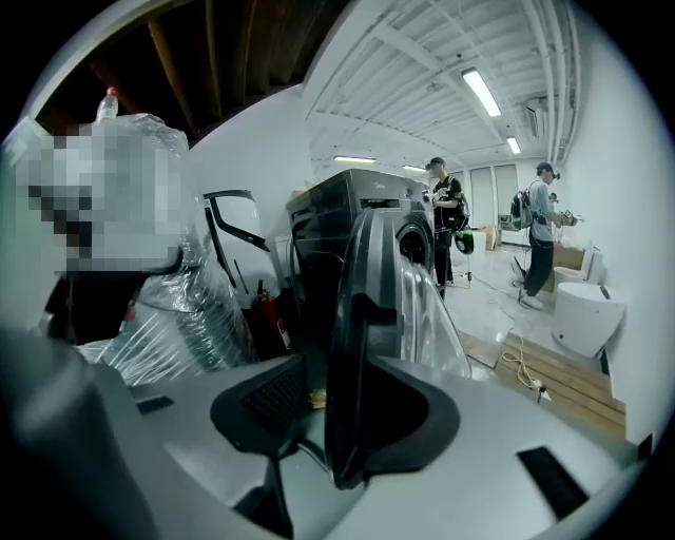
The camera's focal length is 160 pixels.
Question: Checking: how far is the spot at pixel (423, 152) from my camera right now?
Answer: 363 centimeters

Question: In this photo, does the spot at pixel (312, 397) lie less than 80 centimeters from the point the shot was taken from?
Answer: Yep

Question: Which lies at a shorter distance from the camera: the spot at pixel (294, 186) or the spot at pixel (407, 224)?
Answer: The spot at pixel (407, 224)

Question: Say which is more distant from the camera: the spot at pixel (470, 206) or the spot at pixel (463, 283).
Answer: The spot at pixel (470, 206)

